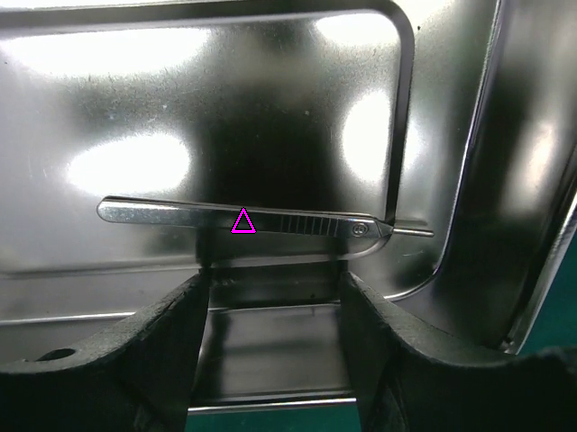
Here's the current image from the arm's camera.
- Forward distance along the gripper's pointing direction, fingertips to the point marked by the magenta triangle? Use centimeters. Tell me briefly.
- Roughly 1.0 cm.
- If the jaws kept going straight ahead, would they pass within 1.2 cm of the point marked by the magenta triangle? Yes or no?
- no
